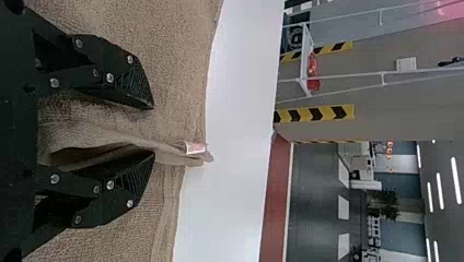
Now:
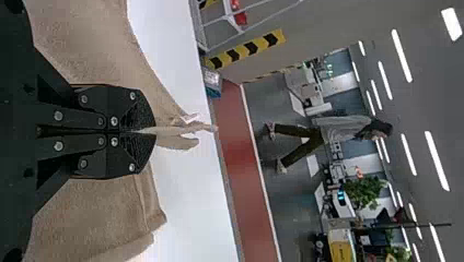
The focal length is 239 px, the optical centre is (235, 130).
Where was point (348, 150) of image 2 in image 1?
[389, 239]
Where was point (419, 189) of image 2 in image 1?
out of view
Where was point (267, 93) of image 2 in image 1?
[316, 155]
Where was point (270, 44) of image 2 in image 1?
[337, 116]
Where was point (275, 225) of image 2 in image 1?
out of view
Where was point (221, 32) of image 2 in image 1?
[290, 91]
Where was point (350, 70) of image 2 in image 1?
[413, 153]
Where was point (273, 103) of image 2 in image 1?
[319, 167]
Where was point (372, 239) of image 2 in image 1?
out of view
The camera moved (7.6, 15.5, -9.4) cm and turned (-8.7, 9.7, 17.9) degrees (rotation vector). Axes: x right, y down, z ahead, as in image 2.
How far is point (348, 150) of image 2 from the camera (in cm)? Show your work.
Match in image 1: (389, 239)
Lens distortion: small
With the camera's turn undone = (389, 239) rotated by (8.7, -9.7, -17.9) degrees = (350, 151)
Disparity in x = 350 - 348 = 2 px, too small to triangulate
Depth ≈ 1235.0 cm
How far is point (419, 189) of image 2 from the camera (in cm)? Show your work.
Match in image 1: out of view, so can't triangulate
Depth ≈ 673.0 cm
